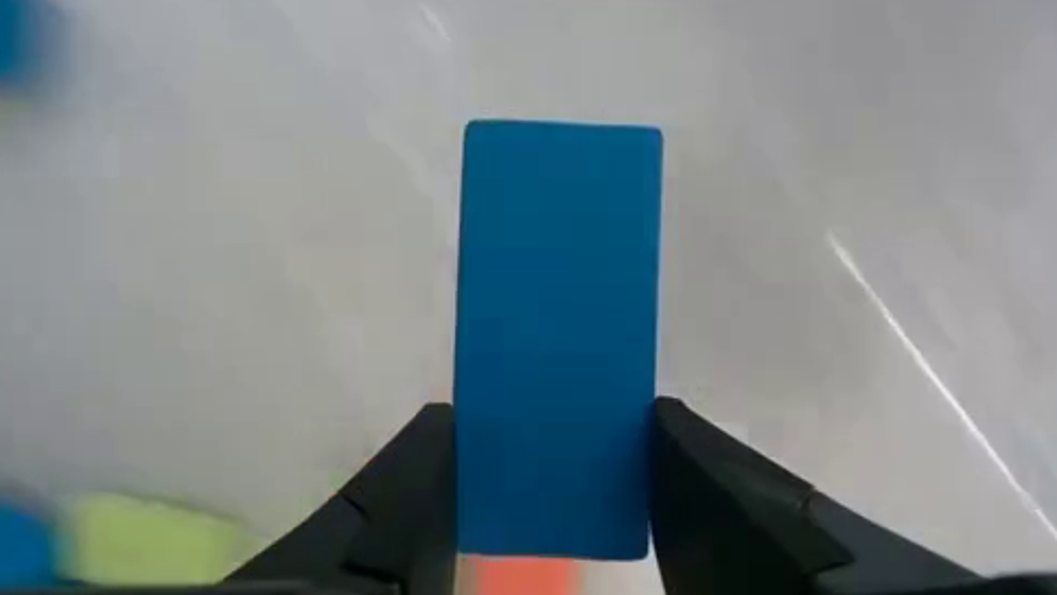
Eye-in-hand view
What is the true length of the blue oblong block, not its size in pixels? Tell me briefly. -> The object referred to as the blue oblong block is roughly 2.5 in long.
Ignore everything else; how wide is the blue oblong block? Tell me briefly. -> To grasp the blue oblong block, the gripper must open about 1.2 in.
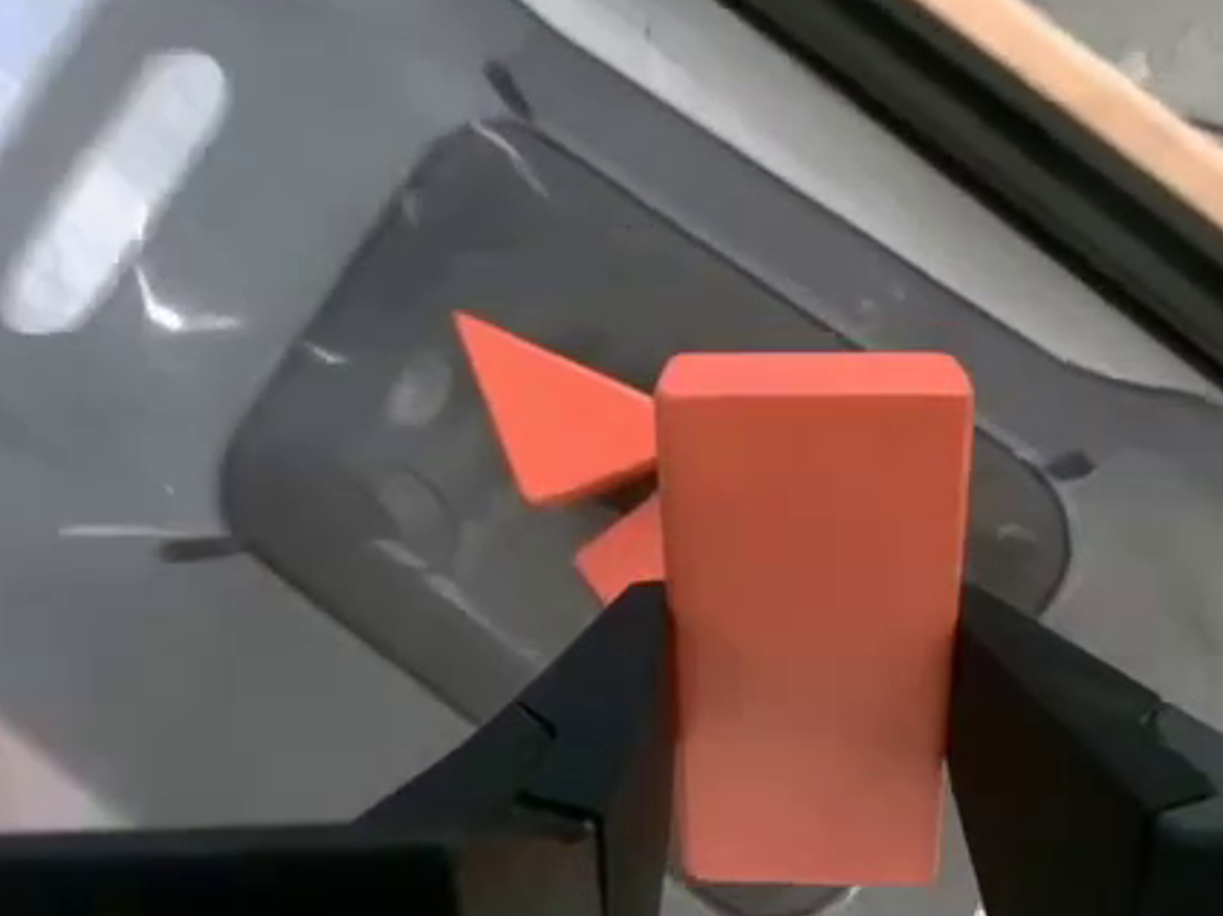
What is the true length of the oblong orange-red block, not its size in pixels? Tell me briefly. -> The object referred to as the oblong orange-red block is roughly 2.3 in long.
Ignore everything else; how wide is the oblong orange-red block? Tell me briefly. -> To grasp the oblong orange-red block, the gripper must open about 1.1 in.
